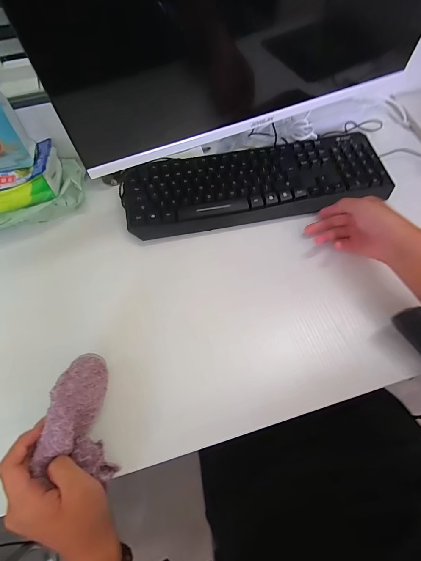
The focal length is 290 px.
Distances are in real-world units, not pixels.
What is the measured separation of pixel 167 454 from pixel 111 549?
13.8 centimetres

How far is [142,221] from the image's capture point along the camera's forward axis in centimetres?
44.9

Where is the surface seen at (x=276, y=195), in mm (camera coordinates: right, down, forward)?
(107, -137, 461)

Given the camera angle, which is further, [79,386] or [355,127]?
[355,127]

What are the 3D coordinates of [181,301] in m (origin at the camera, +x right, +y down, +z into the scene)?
(-0.048, 0.035, 0.478)

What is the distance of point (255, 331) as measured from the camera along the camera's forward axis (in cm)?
47.4

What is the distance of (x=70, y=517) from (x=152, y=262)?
316 mm

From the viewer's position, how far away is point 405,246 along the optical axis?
335 millimetres

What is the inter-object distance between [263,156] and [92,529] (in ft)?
1.775

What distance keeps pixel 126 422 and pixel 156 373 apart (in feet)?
0.256

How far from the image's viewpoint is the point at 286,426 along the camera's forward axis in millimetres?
432

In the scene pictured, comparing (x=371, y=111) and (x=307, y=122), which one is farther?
(x=371, y=111)

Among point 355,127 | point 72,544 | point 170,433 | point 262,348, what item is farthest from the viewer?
point 355,127

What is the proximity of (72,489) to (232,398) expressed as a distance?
0.255 meters

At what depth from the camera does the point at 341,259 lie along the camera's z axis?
1.354 ft

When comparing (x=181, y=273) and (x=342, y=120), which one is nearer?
(x=181, y=273)

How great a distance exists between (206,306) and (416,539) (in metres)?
0.382

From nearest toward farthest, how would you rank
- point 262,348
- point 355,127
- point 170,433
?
point 170,433, point 262,348, point 355,127

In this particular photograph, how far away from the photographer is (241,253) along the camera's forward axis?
474 millimetres

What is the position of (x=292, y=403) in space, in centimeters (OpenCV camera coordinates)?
(12.5, 18.9, 43.8)

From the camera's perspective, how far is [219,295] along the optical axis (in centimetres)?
48.5

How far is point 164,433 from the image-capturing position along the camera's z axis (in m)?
0.420

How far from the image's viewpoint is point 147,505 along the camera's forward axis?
667 millimetres
